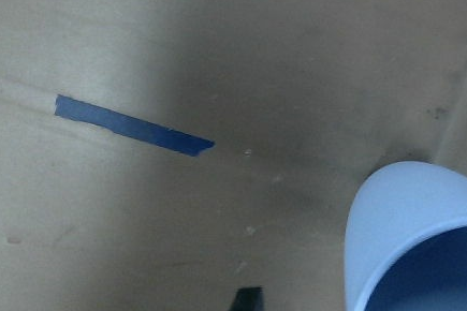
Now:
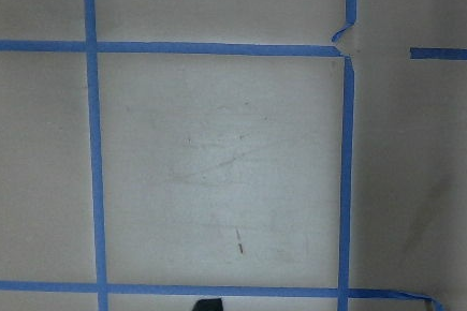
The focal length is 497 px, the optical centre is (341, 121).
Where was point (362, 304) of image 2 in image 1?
out of view
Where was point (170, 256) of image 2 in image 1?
out of view
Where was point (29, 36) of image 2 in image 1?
out of view
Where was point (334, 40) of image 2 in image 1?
out of view
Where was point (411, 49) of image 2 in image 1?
[58, 97]
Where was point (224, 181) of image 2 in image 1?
out of view
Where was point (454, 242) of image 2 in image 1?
out of view
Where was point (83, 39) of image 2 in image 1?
out of view
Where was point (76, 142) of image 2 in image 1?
out of view
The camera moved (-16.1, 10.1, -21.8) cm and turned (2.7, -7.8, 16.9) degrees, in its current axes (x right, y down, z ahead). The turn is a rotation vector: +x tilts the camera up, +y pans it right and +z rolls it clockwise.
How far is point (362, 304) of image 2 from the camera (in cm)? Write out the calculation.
Same point in image 1: out of view, so can't triangulate
Estimated depth ≈ 50.0 cm
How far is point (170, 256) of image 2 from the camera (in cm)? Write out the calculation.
Same point in image 1: out of view, so can't triangulate
Estimated depth ≈ 49.3 cm
